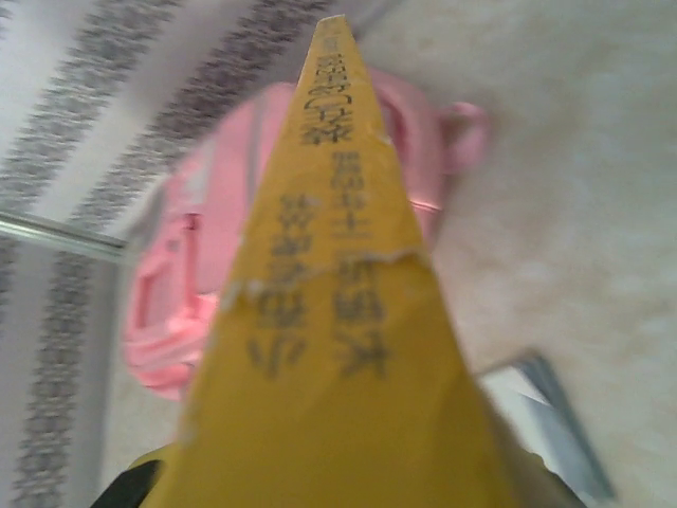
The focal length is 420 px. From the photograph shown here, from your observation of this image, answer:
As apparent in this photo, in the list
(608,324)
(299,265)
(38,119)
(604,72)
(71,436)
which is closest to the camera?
(299,265)

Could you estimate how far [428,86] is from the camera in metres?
0.43

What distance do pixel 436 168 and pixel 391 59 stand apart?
198 mm

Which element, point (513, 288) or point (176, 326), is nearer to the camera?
point (513, 288)

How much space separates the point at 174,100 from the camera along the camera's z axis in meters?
0.61

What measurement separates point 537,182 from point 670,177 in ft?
0.27

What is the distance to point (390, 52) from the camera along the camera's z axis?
48.1 centimetres

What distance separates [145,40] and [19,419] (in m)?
0.64

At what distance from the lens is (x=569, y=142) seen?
32.0cm

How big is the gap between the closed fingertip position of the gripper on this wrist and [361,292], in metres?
0.05

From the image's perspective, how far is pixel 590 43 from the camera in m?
0.33

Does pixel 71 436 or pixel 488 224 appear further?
pixel 71 436

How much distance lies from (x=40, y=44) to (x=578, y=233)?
2.089ft

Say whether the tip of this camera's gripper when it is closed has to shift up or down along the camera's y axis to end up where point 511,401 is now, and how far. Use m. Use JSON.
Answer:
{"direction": "down", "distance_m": 0.069}

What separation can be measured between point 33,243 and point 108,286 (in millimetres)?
160

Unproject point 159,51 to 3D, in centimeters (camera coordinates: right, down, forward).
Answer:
(-23.5, -27.1, 54.0)

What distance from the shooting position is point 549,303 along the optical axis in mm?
301

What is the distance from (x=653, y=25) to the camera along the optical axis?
0.30 meters

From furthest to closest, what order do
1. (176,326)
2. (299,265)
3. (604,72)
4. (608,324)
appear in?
(176,326), (604,72), (608,324), (299,265)

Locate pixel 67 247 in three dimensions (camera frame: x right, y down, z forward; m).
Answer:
(-0.565, -0.024, 0.858)

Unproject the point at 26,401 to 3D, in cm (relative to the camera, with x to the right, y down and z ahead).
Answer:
(-53.9, 24.7, 71.1)

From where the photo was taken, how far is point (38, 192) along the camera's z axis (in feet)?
2.46

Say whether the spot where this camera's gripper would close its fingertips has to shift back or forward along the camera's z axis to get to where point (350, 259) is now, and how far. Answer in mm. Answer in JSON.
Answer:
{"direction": "back", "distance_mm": 30}

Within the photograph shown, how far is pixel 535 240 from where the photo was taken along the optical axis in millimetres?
318

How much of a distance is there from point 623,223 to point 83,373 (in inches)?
35.02

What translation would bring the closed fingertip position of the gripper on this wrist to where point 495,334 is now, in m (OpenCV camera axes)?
(0.121, 0.024, 0.228)

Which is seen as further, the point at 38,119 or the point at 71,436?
the point at 71,436
